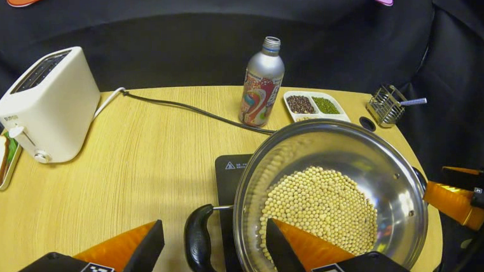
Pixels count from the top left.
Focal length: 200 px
Consider two statements: the small bottle at x=265, y=66 is to the right of the toaster, and the small bottle at x=265, y=66 is to the left of the toaster. Which statement fails, the first claim or the second claim?
Answer:
the second claim
If the image is turned a quarter turn clockwise, does the small bottle at x=265, y=66 end up lower or higher than the toaster?
Answer:
lower
Does the pot at x=331, y=144 appear somewhere other than left of the photo's centre?
Answer:
yes
